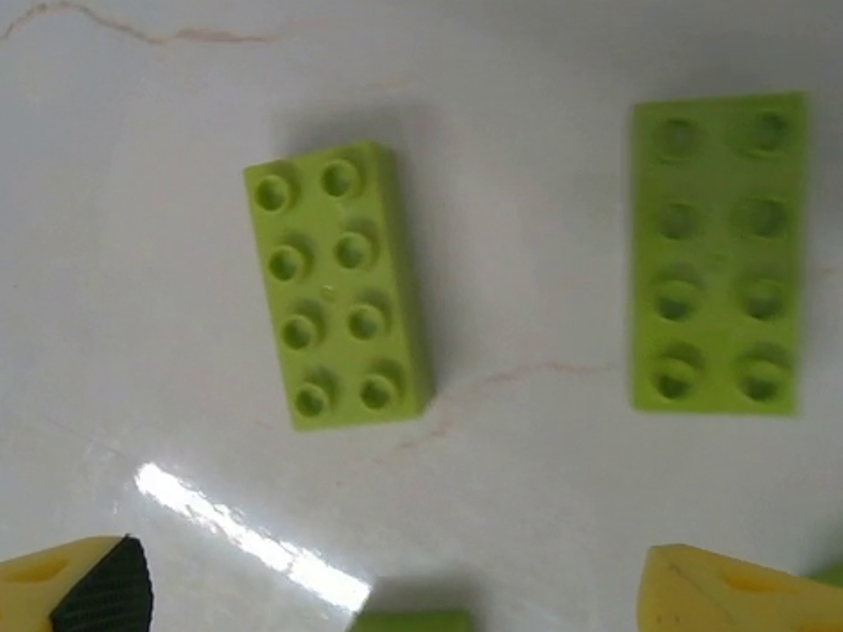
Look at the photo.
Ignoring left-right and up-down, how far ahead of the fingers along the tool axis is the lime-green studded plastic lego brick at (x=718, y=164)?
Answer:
~7 centimeters
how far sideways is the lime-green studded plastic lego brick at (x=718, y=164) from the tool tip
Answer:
right 6 centimeters
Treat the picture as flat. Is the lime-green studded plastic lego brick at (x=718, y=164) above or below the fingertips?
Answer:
above
